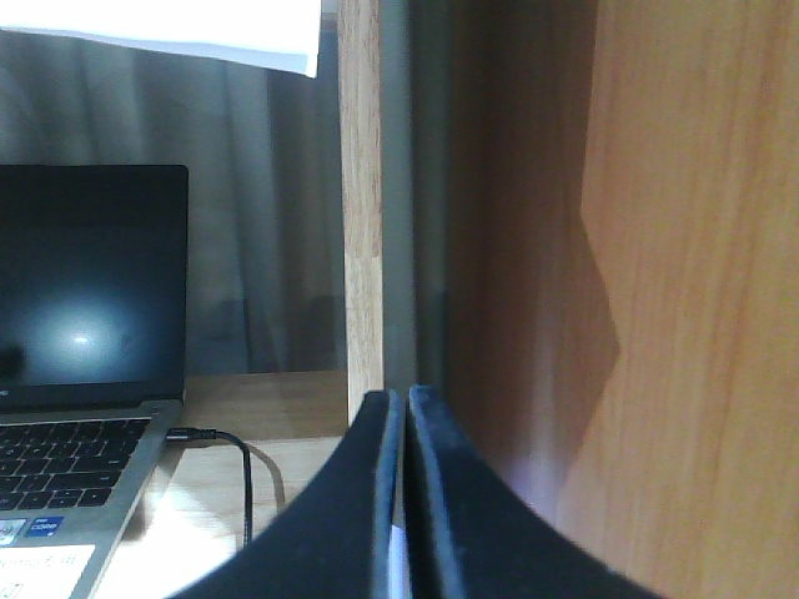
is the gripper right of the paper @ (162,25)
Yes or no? yes
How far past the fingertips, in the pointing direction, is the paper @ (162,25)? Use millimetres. 111 mm
